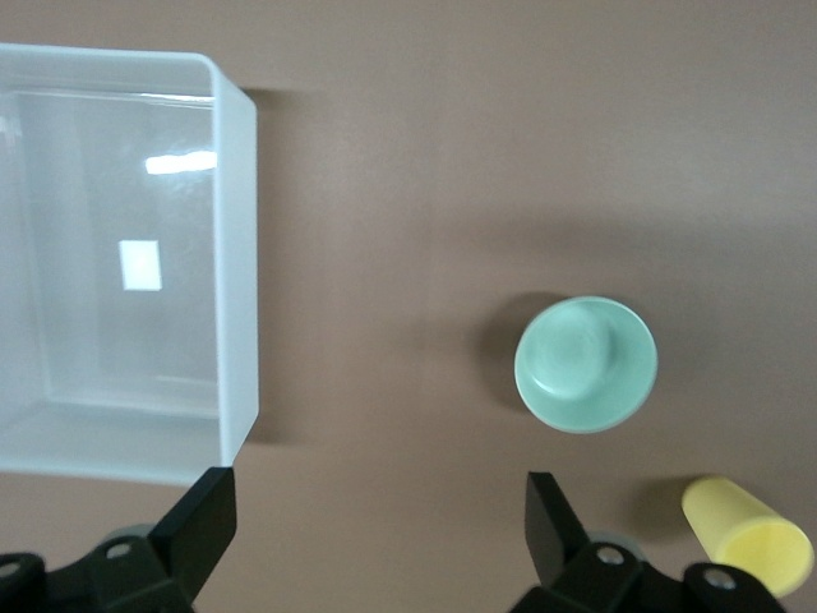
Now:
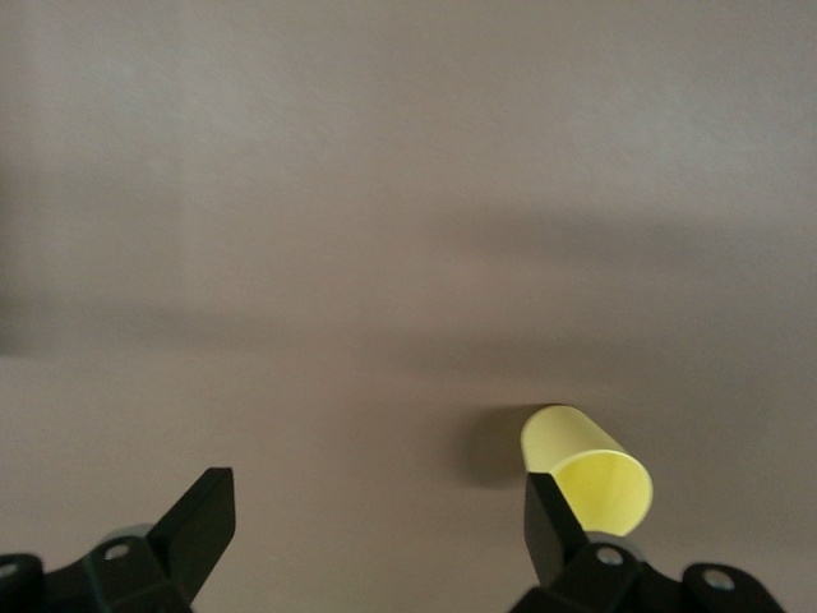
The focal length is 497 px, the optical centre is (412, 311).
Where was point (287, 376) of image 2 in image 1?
[495, 459]
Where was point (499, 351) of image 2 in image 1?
[662, 436]
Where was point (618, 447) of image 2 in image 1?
[777, 516]
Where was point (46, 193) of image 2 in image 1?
[329, 332]
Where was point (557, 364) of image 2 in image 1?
[708, 445]
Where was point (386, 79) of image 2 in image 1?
[579, 244]
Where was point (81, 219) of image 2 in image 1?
[351, 349]
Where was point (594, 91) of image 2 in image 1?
[735, 243]
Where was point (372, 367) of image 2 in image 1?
[561, 450]
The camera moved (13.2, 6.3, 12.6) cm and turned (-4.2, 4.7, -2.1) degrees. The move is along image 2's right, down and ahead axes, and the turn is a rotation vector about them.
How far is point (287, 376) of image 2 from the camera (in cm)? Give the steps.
In image 1: (495, 459)
Lens distortion: small
With the camera's turn undone = (495, 459) rotated by (4.2, -4.7, 2.1) degrees = (448, 421)
Disparity in x = 448 - 287 = 161 px
Pixels from centre = 448 - 412 = 36 px
Depth = (focal length * move right - pixels from centre * move ahead) / disparity = (497 * 13.2 - 36 * 12.6) / 161 = (6560.4 - 453.6) / 161 = 6106.8 / 161 = 37.9 cm
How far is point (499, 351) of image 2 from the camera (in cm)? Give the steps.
In image 1: (662, 436)
Lens distortion: small
With the camera's turn undone = (662, 436) rotated by (4.2, -4.7, 2.1) degrees = (606, 402)
Disparity in x = 606 - 499 = 107 px
Pixels from centre = 606 - 412 = 194 px
Depth = (focal length * move right - pixels from centre * move ahead) / disparity = (497 * 13.2 - 194 * 12.6) / 107 = (6560.4 - 2444.4) / 107 = 4116 / 107 = 38.5 cm
